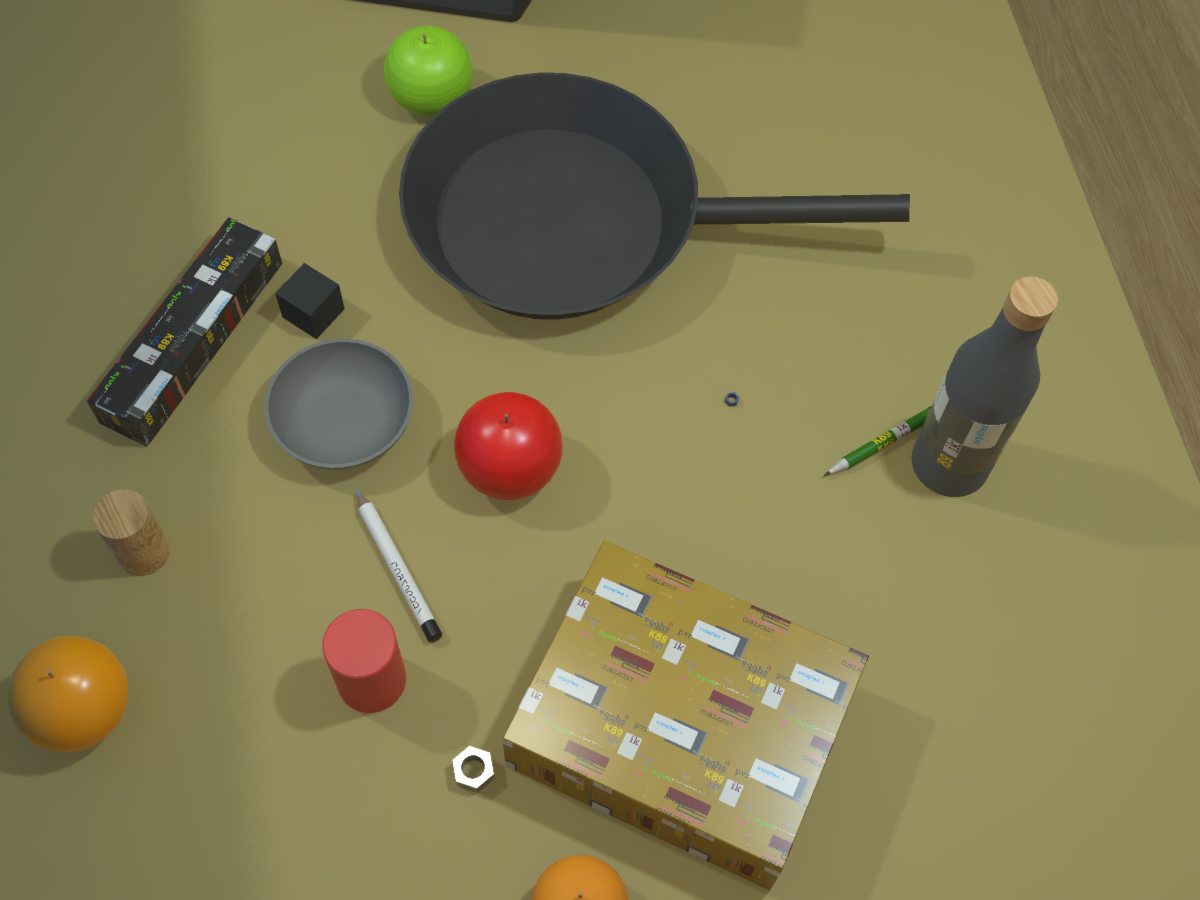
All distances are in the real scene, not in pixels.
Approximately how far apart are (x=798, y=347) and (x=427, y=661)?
0.39 m

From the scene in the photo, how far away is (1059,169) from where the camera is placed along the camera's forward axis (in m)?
1.29

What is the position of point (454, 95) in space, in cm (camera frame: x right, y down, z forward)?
(-12.1, -29.6, 126.8)

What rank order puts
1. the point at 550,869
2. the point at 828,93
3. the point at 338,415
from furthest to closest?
1. the point at 828,93
2. the point at 338,415
3. the point at 550,869

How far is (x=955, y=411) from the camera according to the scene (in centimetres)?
105.5

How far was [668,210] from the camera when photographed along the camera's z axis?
4.102 feet

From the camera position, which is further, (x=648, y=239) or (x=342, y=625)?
(x=648, y=239)

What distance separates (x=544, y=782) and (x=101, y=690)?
0.988 feet

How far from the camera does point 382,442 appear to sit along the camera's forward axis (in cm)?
114.9

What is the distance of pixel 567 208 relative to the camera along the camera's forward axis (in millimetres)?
1260

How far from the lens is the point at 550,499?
114.1 cm

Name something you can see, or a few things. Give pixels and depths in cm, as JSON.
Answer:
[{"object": "pen", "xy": [880, 442], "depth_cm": 115.9}]

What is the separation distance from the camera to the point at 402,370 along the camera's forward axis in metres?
1.16

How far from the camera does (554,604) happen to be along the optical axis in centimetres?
110.3

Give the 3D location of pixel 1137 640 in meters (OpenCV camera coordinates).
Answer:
(0.389, 0.138, 1.100)

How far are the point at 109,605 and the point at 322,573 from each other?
153 millimetres

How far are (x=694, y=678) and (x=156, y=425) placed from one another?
45.7cm

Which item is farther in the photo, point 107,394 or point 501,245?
point 501,245
